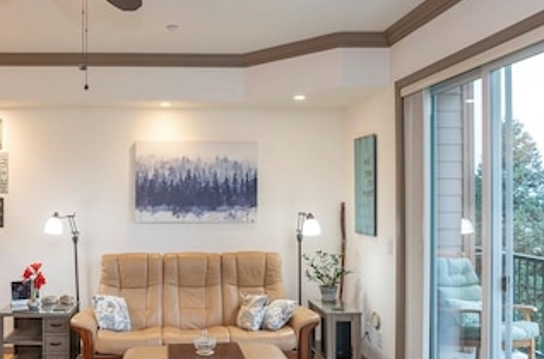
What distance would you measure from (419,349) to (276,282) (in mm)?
1341

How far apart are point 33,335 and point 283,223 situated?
266 centimetres

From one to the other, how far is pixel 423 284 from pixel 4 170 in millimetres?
4006

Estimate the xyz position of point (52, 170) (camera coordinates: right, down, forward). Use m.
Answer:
(-2.25, -0.10, 4.75)

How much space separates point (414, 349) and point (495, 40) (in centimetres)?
229

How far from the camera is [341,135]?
5360 millimetres

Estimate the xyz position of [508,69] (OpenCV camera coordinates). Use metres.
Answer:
(1.36, -0.64, 3.25)

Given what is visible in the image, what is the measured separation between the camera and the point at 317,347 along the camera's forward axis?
15.4ft

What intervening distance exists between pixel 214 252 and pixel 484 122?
271 cm

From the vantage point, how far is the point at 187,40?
427 centimetres

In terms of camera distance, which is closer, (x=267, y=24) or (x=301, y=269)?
(x=267, y=24)

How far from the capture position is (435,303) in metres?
3.96

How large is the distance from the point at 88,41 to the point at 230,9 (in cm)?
142

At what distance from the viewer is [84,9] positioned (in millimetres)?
3399

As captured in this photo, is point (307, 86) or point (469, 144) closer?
point (469, 144)

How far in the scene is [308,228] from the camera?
4713 mm

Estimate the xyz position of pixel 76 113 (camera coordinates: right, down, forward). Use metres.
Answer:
(-2.02, -0.68, 4.83)

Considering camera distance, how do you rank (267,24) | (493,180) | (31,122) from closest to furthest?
(493,180)
(267,24)
(31,122)

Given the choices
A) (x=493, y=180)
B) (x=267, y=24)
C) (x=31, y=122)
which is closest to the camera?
(x=493, y=180)

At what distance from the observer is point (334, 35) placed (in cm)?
432

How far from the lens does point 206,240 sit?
5.00 m

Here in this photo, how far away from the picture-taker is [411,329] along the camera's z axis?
4.05 metres

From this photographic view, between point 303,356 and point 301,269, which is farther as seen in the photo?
point 301,269
